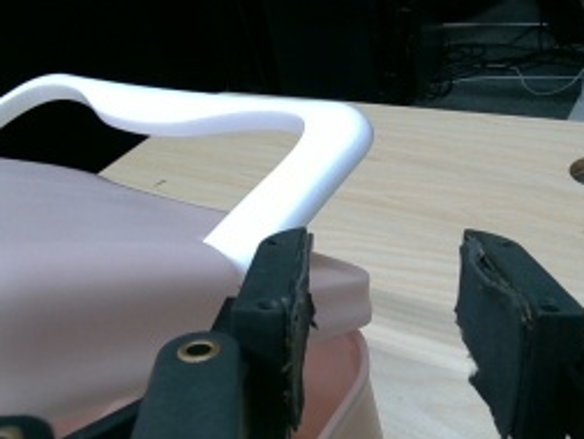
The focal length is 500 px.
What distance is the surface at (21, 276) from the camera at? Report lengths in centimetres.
9.6 centimetres

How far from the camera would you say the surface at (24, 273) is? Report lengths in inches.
3.8 inches

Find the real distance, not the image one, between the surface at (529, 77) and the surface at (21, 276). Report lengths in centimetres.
210.6 centimetres

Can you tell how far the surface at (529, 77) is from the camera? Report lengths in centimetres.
187.9 centimetres

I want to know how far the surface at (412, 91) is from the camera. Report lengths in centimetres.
190.7 centimetres

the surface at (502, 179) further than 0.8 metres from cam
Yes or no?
No

